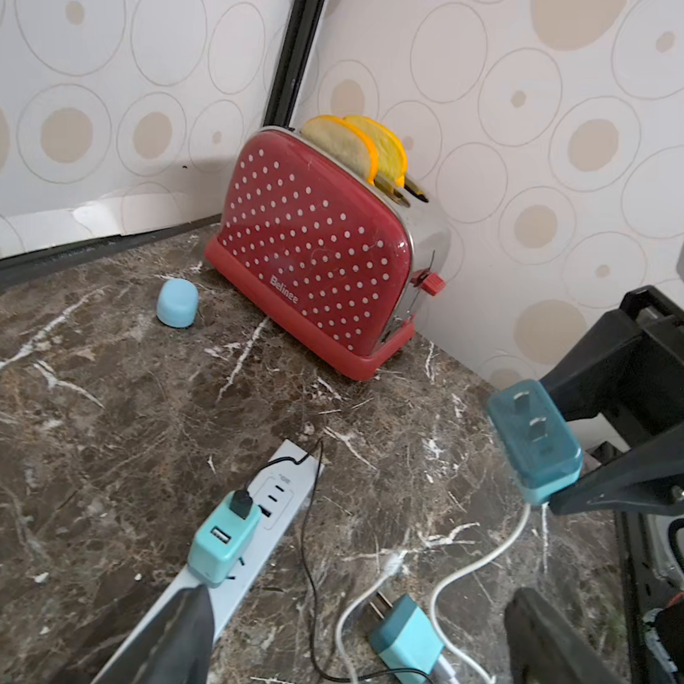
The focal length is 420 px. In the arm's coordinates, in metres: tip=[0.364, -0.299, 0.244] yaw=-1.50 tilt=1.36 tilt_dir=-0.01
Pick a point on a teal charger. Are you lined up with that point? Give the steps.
Teal charger: pixel (225, 531)
Spot straight below the gripper: below the picture
Error right in the picture ≈ -0.023 m
Error up in the picture ≈ 0.098 m
Picture right, in the arm's axes = (cos(yaw), sin(yaw)) = (cos(-1.50), sin(-1.50)) = (0.071, -0.997)
Picture up, in the arm's axes = (-sin(yaw), cos(yaw)) = (0.997, 0.071)
Move = error right * picture right + error up * picture up = -0.023 * (0.071, -0.997) + 0.098 * (0.997, 0.071) = (0.096, 0.030) m
New position = tip + move = (0.364, -0.299) + (0.096, 0.030) = (0.460, -0.269) m
Distance to move = sqrt(0.096^2 + 0.030^2) = 0.101 m
Lined up (within 0.02 m)? 0.101 >= 0.02, so no
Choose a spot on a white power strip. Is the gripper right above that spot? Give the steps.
White power strip: pixel (279, 489)
Spot straight below the gripper: below the picture
Error right in the picture ≈ 0.014 m
Error up in the picture ≈ 0.167 m
Picture right, in the arm's axes = (cos(yaw), sin(yaw)) = (cos(-1.50), sin(-1.50)) = (0.071, -0.997)
Picture up, in the arm's axes = (-sin(yaw), cos(yaw)) = (0.997, 0.071)
Move = error right * picture right + error up * picture up = 0.014 * (0.071, -0.997) + 0.167 * (0.997, 0.071) = (0.167, -0.002) m
New position = tip + move = (0.364, -0.299) + (0.167, -0.002) = (0.531, -0.301) m
Distance to move = sqrt(0.167^2 + (-0.002)^2) = 0.167 m
Lined up (within 0.02 m)? 0.167 >= 0.02, so no
